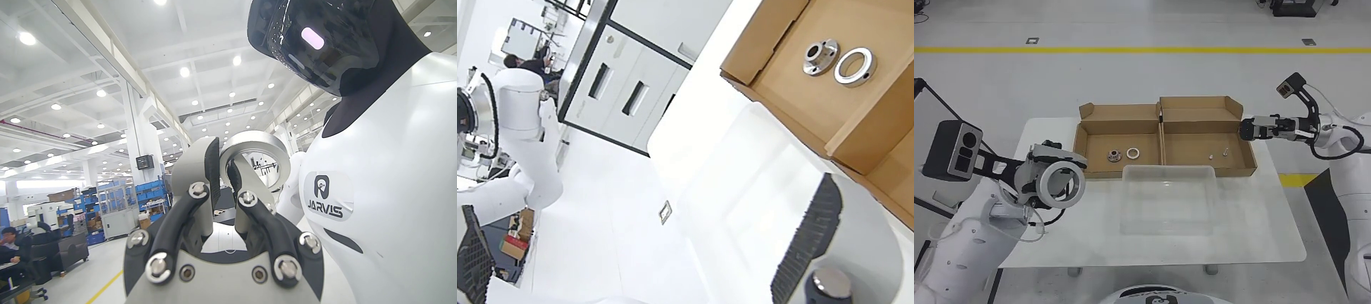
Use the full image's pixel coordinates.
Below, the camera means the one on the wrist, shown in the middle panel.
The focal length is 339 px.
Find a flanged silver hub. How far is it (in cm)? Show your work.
Position in the image: (821, 57)
Opposite edges: (808, 74), (831, 40)
Size in the image = √((831 - 808)² + (74 - 40)²) = 41 px
True size ≈ 5.7 cm
Distance = focal length × true size / size in the image = 339 × 5.7 / 41 = 47.1 cm
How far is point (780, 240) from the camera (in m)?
0.458
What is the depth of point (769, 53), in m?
0.591
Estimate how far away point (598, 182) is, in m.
3.699
